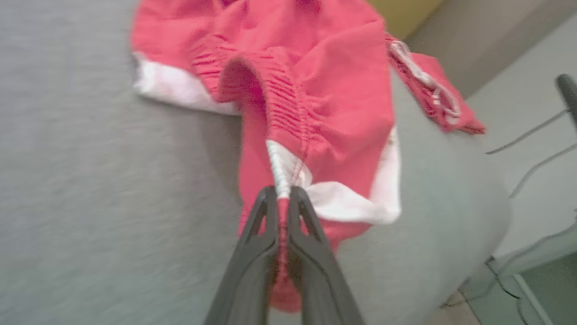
- What's the camera depth reading for the point at (421, 197)?
A) 0.33 meters B) 0.67 meters
- A
- how far past the point at (370, 293) is the point at (419, 228), depth-wise
A) 0.08 meters B) 0.05 meters
- A
- I'd like to know the distance between the point at (370, 293) and the point at (171, 317).
A) 0.15 meters B) 0.41 meters C) 0.25 meters
- A
- Is the point at (110, 319) farther from the camera than the point at (75, 29), or is it the other way around?
A) the point at (110, 319) B) the point at (75, 29)
- B
- Give me the depth of the point at (111, 177).
A) 0.22 meters B) 0.15 meters C) 0.32 meters D) 0.10 meters
- B
